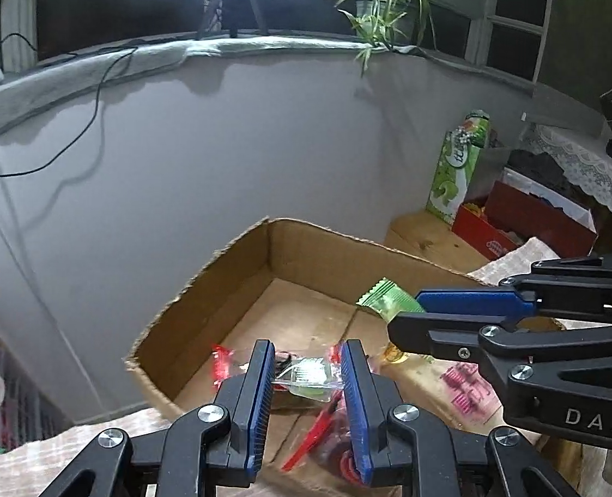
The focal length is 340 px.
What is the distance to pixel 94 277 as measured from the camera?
1.682ft

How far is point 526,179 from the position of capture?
76.4 centimetres

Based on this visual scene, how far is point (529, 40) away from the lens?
4.494 feet

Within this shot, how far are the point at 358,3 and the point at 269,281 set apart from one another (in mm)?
612

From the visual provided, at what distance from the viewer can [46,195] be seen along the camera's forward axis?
1.317 ft

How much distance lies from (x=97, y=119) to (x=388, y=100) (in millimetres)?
554

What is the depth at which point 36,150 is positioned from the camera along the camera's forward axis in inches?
14.11

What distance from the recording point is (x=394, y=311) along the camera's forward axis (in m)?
0.151

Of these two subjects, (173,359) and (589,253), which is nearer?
(173,359)

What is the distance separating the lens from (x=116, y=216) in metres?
0.486

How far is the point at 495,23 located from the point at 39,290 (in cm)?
243.3

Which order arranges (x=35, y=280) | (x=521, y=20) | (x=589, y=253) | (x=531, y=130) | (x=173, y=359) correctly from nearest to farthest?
(x=173, y=359)
(x=35, y=280)
(x=589, y=253)
(x=531, y=130)
(x=521, y=20)

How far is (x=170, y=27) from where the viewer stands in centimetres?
94.4

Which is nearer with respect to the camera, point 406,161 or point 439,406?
point 439,406

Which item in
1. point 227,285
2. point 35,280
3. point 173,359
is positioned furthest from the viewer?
point 35,280

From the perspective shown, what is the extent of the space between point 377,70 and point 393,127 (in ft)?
0.478

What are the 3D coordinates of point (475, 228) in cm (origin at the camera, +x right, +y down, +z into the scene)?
(43.6, -5.6, 78.5)

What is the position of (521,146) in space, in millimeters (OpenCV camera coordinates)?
(810, -395, 1032)

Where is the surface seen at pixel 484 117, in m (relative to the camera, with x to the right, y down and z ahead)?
(0.472, -0.353, 0.751)

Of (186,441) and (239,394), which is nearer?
(186,441)

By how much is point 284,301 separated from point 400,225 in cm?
66.6

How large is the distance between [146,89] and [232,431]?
48.8cm

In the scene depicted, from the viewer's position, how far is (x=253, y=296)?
0.884 ft
